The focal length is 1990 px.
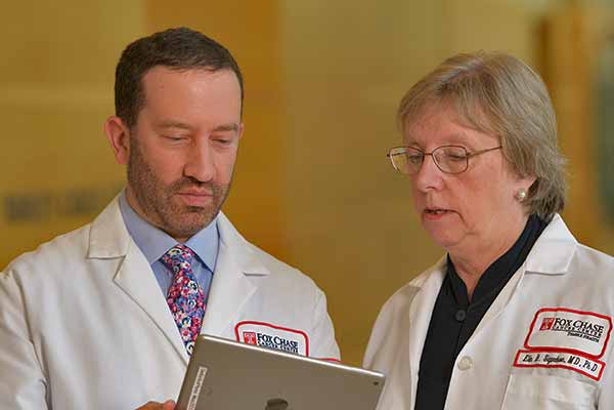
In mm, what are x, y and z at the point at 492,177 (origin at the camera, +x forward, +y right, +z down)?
(4199, 392, -57)

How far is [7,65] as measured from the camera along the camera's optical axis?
683 cm

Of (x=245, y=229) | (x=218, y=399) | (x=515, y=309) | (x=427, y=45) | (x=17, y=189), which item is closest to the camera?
(x=218, y=399)

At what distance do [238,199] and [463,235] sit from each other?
4.45m

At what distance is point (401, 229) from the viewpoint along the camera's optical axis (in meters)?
10.5

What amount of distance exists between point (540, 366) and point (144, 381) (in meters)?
0.82

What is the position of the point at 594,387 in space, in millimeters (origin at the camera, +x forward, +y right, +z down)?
(3811, 550, 350)

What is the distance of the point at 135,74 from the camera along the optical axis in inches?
168

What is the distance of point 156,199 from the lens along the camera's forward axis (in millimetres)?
4230

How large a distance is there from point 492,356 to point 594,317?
275 mm

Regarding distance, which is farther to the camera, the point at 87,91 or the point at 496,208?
the point at 87,91

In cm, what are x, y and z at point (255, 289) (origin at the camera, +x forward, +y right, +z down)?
(448, -12, 19)

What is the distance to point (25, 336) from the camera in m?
4.04

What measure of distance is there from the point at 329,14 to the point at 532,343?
5.74 metres

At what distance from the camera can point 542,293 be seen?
13.6 feet

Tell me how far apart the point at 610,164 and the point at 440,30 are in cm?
180

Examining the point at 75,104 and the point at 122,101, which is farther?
the point at 75,104

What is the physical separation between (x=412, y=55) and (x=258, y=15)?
1.77 metres

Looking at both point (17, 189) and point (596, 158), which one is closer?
point (17, 189)

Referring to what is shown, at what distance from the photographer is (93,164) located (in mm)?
7316

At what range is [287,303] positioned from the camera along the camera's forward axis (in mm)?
4527

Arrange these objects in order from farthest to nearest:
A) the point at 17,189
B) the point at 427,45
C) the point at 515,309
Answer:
the point at 427,45, the point at 17,189, the point at 515,309

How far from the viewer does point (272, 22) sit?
8984mm
